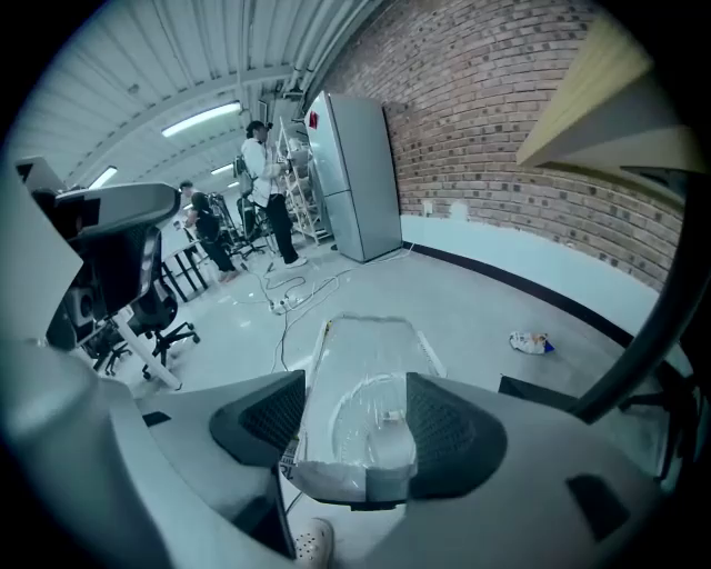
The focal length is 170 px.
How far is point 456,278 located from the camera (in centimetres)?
111.0

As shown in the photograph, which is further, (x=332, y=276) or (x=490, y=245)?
(x=332, y=276)

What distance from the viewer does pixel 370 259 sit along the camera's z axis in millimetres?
1669

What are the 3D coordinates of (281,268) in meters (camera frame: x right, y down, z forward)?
(-0.948, -0.278, 2.046)

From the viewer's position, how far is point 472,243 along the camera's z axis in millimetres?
1085

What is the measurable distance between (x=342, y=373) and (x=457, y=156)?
1.511 metres

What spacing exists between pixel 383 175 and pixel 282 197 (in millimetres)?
1095

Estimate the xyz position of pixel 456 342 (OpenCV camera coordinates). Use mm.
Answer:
(467, 245, 693)

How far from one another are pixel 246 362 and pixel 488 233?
5.792ft

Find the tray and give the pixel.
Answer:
(367, 385)

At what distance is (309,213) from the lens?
7.876 ft

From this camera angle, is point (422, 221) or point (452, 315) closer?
point (452, 315)

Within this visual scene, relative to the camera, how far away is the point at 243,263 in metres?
2.821

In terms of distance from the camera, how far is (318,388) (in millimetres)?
641

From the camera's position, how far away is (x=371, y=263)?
158.4 cm

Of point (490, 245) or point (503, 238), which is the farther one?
point (490, 245)

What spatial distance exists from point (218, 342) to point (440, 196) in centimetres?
207.4

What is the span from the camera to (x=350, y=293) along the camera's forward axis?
4.021ft
